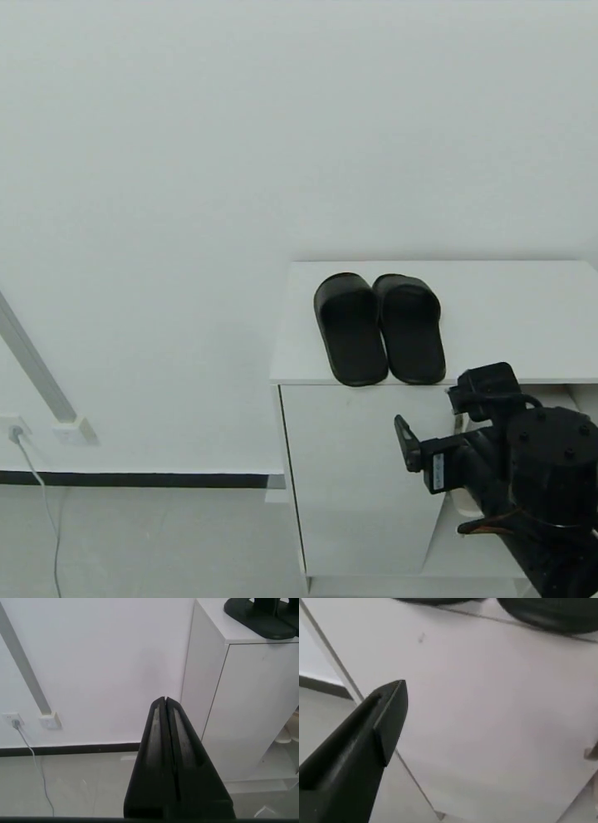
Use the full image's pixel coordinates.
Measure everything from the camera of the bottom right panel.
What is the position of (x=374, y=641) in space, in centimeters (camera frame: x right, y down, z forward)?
(-6.1, -5.9, 30.0)

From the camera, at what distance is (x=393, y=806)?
86.4 cm

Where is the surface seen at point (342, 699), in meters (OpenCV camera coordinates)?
(-0.294, -0.031, 1.019)

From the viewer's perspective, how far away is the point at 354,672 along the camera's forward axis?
0.36 meters

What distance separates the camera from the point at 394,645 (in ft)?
0.97

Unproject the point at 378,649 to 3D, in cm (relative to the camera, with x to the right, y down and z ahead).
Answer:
(-5.9, -5.4, 30.9)

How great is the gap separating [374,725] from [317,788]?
0.02 metres

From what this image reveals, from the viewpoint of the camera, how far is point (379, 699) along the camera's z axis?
112mm

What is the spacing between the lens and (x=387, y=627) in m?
0.28

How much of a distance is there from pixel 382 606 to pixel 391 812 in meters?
0.69

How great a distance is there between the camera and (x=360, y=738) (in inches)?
3.76

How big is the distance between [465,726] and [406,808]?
0.53m

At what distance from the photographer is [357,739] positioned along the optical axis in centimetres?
9.6

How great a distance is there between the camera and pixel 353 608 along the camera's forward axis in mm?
272

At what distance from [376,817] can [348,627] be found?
659 millimetres

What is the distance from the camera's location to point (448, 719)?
390 mm

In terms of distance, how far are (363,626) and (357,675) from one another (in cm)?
8.6
